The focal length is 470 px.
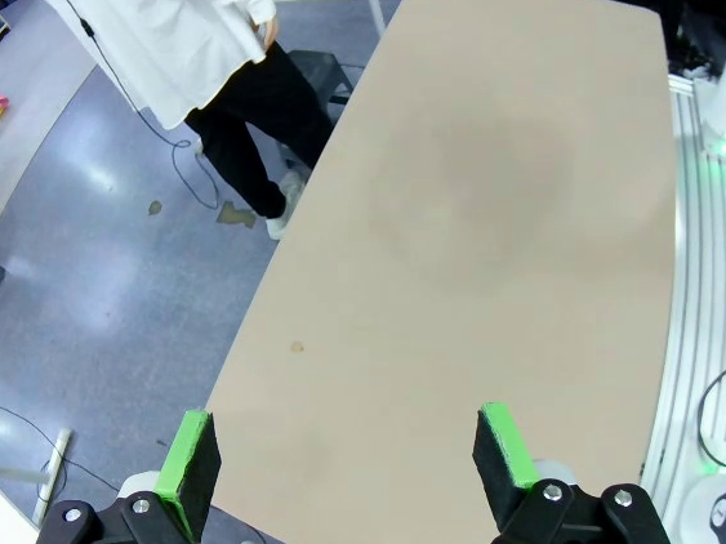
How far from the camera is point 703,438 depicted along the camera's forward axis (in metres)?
0.575

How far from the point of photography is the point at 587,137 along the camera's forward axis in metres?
0.703

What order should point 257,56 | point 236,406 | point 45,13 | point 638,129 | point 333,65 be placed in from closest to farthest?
point 236,406 → point 638,129 → point 257,56 → point 333,65 → point 45,13

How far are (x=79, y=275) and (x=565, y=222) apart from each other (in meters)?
2.239

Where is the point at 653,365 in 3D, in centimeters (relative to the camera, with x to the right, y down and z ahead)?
(38.8, 12.0, 53.2)

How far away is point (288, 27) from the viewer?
2.525m

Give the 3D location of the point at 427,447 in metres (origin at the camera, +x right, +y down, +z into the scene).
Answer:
(0.083, 0.222, 0.559)

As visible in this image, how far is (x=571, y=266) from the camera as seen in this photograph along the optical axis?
0.618 meters

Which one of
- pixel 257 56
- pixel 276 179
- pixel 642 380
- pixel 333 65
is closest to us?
pixel 642 380

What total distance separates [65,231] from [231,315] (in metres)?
1.317

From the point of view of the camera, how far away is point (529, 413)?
54.9 centimetres

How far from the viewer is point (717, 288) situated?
675 mm

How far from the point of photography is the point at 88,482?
157.9cm

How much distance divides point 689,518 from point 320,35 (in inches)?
104.72

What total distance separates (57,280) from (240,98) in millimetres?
1698

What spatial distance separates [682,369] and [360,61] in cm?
208.4

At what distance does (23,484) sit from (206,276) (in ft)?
4.584

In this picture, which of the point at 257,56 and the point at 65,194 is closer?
the point at 257,56

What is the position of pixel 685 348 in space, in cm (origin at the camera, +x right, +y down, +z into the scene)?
(54.5, 12.3, 65.0)

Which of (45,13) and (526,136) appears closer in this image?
(526,136)

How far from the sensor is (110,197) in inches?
88.25

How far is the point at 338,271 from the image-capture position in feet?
2.285

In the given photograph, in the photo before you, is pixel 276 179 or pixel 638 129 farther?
pixel 276 179
